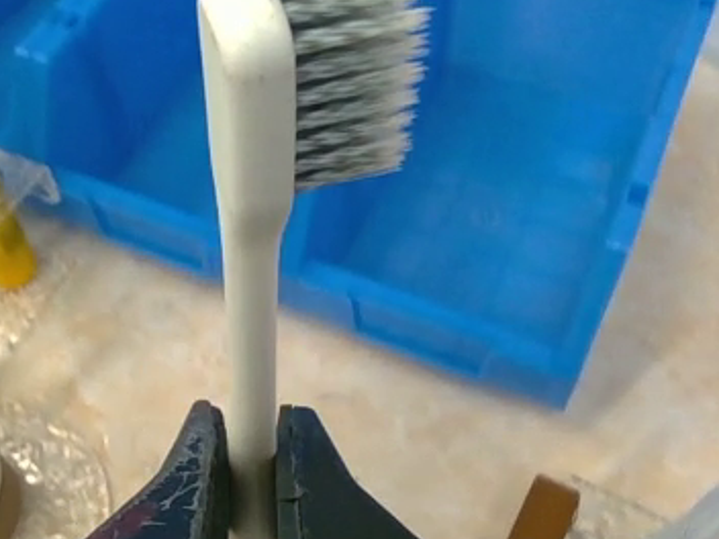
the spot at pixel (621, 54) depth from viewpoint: 52.8 centimetres
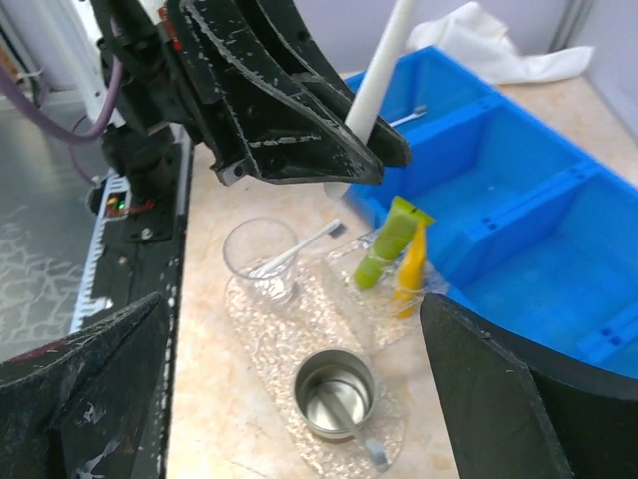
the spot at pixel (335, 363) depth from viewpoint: 43.3 centimetres
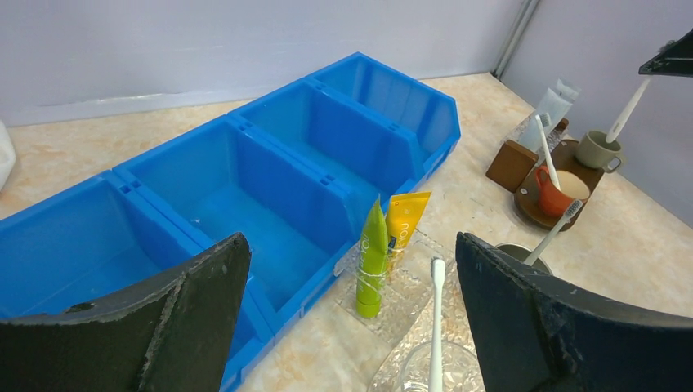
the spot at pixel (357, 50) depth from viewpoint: 76.2 centimetres
